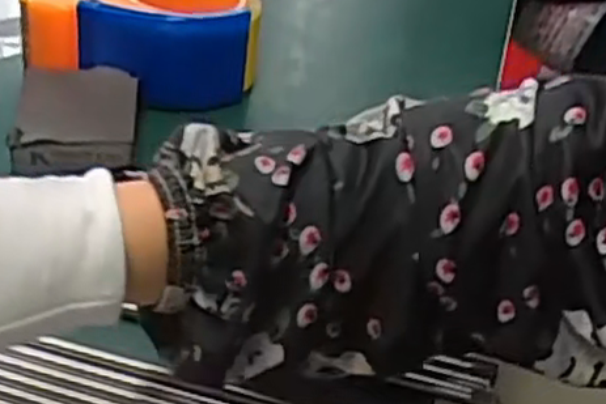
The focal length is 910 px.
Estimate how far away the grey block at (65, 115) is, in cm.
53.1
